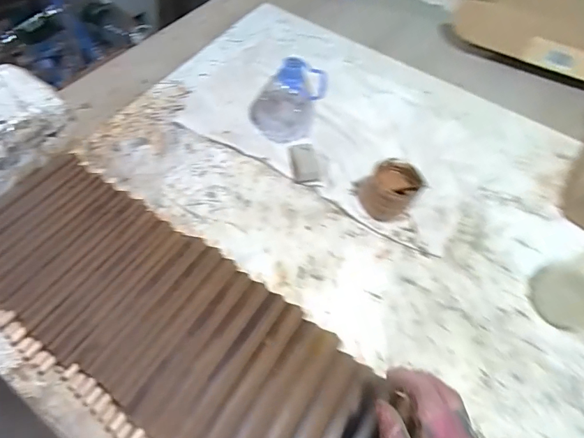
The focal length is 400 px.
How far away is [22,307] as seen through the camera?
401 millimetres

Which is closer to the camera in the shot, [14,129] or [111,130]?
[14,129]

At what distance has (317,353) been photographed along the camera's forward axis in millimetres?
440

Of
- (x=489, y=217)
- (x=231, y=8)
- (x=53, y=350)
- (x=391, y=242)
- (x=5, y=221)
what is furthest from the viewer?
(x=231, y=8)

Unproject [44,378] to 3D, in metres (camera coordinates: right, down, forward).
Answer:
(-0.267, 0.171, 0.409)

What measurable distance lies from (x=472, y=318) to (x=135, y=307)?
424 millimetres

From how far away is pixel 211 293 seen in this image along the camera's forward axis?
44.6cm

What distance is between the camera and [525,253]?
0.64 m

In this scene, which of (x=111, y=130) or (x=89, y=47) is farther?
(x=89, y=47)

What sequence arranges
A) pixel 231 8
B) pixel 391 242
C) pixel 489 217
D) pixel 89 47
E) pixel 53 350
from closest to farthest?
pixel 53 350 < pixel 391 242 < pixel 489 217 < pixel 231 8 < pixel 89 47

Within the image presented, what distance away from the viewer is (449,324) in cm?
54.4

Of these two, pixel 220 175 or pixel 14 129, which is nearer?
pixel 14 129

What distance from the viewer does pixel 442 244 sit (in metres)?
0.60

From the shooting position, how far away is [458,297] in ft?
1.86

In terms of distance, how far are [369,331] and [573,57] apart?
2.340ft

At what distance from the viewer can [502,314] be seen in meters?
0.57

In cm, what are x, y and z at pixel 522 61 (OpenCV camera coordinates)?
(47.2, -33.2, 87.0)

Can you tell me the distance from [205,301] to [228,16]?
0.76m

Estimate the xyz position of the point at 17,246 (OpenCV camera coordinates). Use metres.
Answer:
(-0.324, 0.033, 0.436)

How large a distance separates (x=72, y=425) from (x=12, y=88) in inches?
17.07

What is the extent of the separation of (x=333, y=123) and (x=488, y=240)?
301 mm

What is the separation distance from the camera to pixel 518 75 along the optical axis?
89.7cm

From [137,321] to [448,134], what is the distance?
1.909ft
